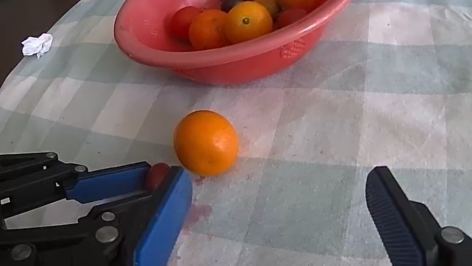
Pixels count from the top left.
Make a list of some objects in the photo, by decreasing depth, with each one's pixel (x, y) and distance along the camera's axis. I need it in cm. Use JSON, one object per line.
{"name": "crumpled white tissue", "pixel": [38, 46], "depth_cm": 34.6}
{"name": "red tomato", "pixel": [180, 22], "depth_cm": 26.8}
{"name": "orange fruit", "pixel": [206, 30], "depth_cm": 24.2}
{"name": "red tomato", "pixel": [288, 16], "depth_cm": 24.1}
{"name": "orange fruit", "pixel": [247, 21], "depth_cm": 21.9}
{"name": "orange fruit", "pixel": [205, 143], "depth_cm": 17.1}

